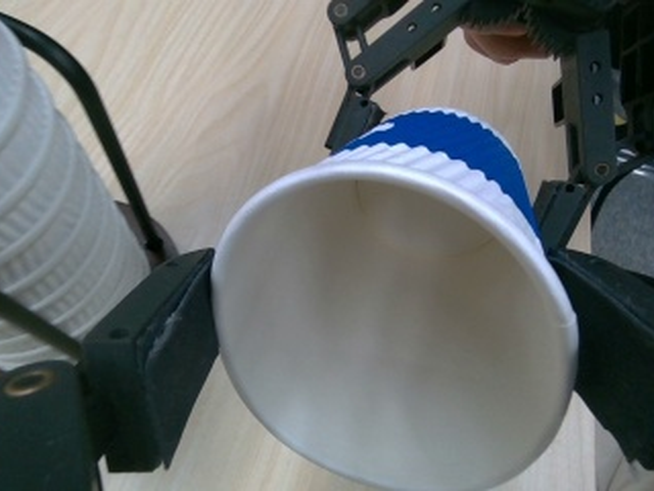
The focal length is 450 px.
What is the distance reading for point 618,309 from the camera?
71mm

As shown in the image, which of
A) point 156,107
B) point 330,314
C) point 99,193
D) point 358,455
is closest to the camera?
point 358,455

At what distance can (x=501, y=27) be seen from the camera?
158 millimetres

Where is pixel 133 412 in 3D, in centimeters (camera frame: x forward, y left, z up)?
(6.8, 2.9, -2.5)

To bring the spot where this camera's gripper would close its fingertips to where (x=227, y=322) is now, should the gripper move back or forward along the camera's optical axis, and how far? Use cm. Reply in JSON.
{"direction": "back", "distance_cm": 2.0}

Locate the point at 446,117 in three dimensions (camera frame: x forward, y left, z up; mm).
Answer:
(101, -28, 29)

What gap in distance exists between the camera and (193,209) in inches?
10.10

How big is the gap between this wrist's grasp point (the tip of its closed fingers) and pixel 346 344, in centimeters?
2.2

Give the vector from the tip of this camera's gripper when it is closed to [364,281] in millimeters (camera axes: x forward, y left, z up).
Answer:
(24, 1, -4)

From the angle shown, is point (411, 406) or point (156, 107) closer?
point (411, 406)

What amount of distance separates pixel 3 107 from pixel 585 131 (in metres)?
0.167

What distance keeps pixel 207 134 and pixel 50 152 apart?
16.6 cm

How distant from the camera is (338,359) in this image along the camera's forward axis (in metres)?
0.115

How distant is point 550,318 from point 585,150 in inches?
3.73

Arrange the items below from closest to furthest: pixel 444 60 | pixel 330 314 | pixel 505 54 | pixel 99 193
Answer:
pixel 330 314 < pixel 99 193 < pixel 505 54 < pixel 444 60

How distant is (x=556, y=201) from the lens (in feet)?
0.494

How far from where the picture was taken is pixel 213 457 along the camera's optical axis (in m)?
0.197

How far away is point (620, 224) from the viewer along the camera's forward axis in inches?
44.86

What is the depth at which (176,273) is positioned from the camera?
0.086 metres

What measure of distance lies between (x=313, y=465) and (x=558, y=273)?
15.6 centimetres

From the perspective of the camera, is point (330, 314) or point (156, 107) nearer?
point (330, 314)

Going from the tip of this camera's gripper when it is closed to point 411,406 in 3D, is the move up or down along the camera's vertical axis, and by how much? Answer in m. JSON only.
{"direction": "down", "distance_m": 0.030}

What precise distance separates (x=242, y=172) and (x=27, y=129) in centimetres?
16.1

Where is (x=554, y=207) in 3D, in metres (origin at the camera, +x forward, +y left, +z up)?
(0.151, -0.079, 0.013)

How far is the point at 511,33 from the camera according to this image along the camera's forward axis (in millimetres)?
160

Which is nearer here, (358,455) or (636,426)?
(636,426)

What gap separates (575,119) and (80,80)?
0.160 meters
